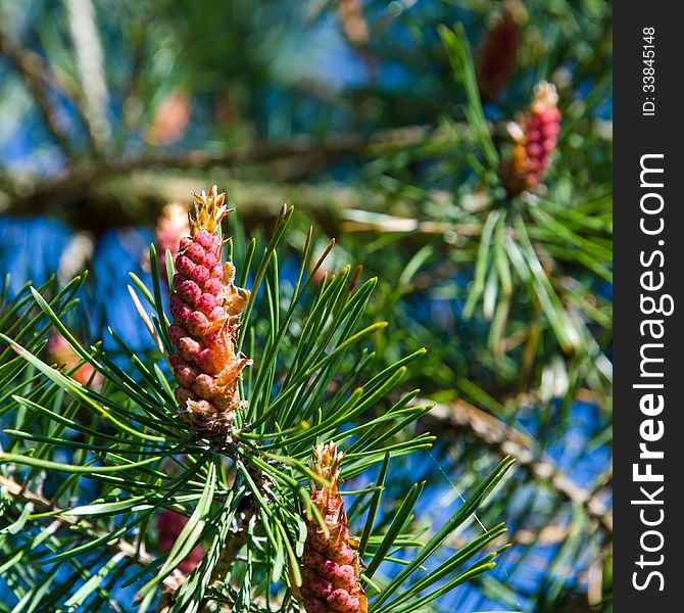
[INFO] d(the pine tree branch near (x=518, y=450), the immature pine cone near (x=205, y=324)): 0.156 meters
[INFO] grip width for the immature pine cone near (x=205, y=324): 0.013 meters
[INFO] the immature pine cone near (x=205, y=324) len: 0.047 meters
[INFO] gripper opening for the pine tree branch near (x=518, y=450): 0.007 meters
[INFO] camera depth of the immature pine cone near (x=205, y=324): 0.265 meters
